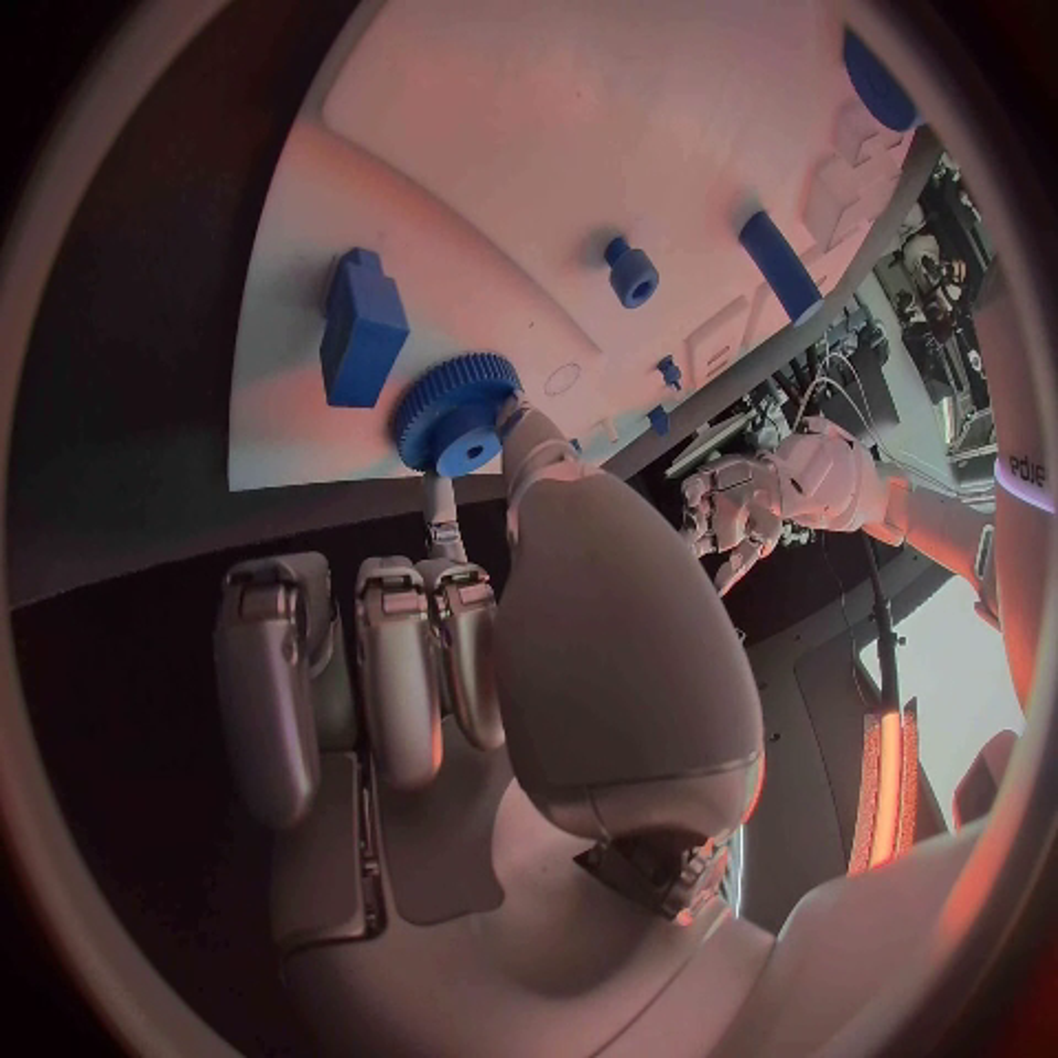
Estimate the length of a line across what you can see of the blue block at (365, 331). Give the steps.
True span ≈ 3.2 cm
Edges: (357, 409), (374, 251)
Span in pixels = sqrt((374 - 357)^2 + (409 - 251)^2) = 159 px
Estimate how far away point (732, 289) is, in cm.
13.8
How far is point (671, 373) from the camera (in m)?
0.190
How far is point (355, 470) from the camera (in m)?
0.130
